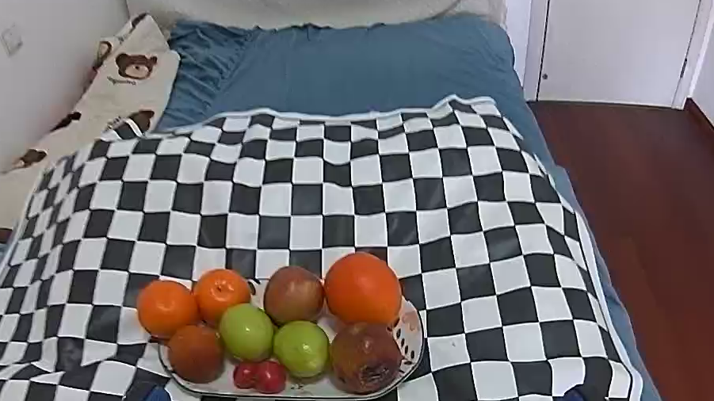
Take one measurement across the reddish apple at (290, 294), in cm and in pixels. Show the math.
True size ≈ 6.3 cm
Edge pixels: (263, 300), (323, 289)
Size in the image = √((323 - 263)² + (300 - 289)²) = 61 px
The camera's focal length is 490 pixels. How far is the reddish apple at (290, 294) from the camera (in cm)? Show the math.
Distance from the camera = focal length × true size / size in the image = 490 × 6.3 / 61 = 50.6 cm
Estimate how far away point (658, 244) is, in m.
1.535
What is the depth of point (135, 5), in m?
1.734
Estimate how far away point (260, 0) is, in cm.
173.2
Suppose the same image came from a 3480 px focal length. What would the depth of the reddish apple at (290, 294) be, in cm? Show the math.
Distance from the camera = focal length × true size / size in the image = 3480 × 6.3 / 61 = 359.4 cm
